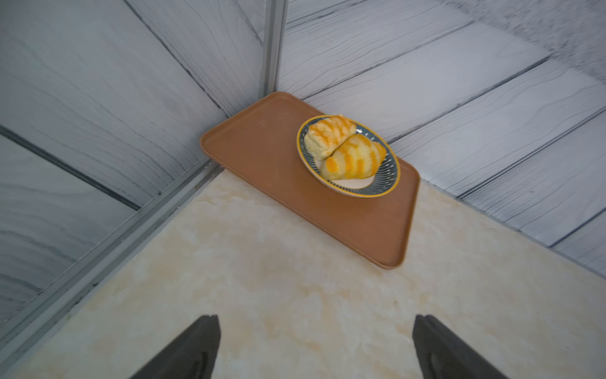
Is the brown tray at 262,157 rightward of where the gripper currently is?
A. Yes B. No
B.
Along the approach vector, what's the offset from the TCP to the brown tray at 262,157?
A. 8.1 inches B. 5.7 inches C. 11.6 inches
C.
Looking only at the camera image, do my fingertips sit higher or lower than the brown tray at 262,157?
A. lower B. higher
A.
